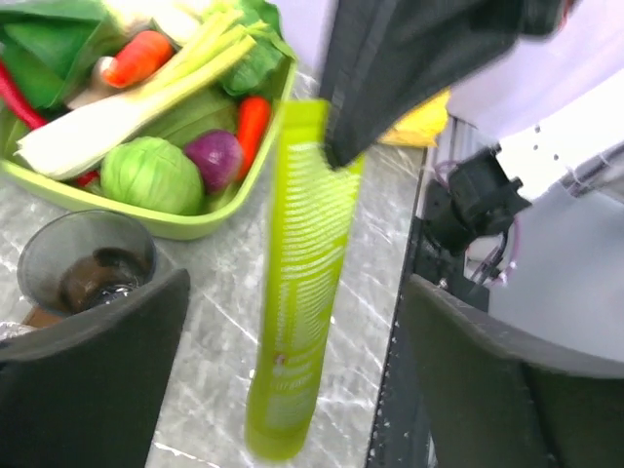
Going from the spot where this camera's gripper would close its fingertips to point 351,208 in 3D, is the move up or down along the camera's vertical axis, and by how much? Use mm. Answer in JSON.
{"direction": "up", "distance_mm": 27}

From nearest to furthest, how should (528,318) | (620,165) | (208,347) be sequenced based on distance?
(208,347) → (528,318) → (620,165)

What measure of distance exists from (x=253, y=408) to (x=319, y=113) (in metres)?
0.114

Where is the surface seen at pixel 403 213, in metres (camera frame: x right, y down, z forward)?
(0.133, -0.034, 0.549)

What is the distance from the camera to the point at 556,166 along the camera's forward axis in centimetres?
38.2

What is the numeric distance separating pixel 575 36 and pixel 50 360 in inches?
28.52

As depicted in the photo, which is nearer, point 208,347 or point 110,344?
point 110,344

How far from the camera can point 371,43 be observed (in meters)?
0.096

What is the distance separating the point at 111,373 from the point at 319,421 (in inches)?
12.72

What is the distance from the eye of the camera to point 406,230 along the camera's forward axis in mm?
535

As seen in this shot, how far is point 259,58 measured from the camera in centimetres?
48.2

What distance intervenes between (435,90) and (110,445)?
0.445 ft

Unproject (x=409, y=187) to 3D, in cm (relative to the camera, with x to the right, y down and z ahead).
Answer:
(14.9, -7.4, 58.0)

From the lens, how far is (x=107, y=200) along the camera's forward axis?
1.114 ft

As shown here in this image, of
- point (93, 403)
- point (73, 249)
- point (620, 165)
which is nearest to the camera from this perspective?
point (93, 403)

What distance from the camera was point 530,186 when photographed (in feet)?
1.299

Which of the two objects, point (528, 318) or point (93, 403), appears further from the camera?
point (528, 318)

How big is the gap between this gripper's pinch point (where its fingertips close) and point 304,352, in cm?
2.8

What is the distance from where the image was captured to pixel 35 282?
24.8cm

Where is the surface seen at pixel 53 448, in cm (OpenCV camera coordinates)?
(-5.1, 4.2, 7.4)

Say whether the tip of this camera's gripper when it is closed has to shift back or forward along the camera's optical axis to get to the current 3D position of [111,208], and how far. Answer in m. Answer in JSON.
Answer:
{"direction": "forward", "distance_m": 0.188}

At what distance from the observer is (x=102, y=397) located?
90mm

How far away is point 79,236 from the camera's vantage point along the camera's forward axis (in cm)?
27.7

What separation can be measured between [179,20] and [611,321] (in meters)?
0.734

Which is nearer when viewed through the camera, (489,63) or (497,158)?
(489,63)

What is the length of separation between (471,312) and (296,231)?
0.172 ft

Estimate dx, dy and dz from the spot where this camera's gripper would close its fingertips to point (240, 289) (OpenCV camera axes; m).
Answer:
(-0.071, 0.040, 0.270)
